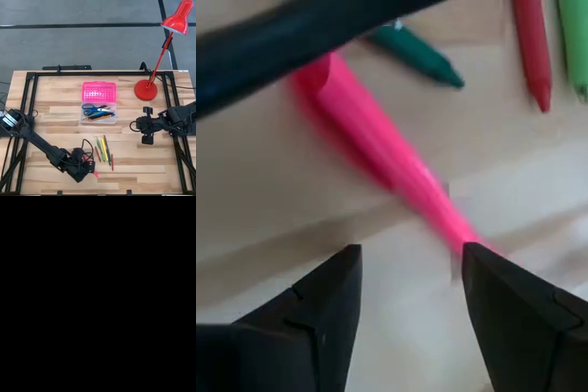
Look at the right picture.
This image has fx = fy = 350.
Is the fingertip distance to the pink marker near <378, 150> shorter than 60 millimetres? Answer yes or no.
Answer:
Yes.
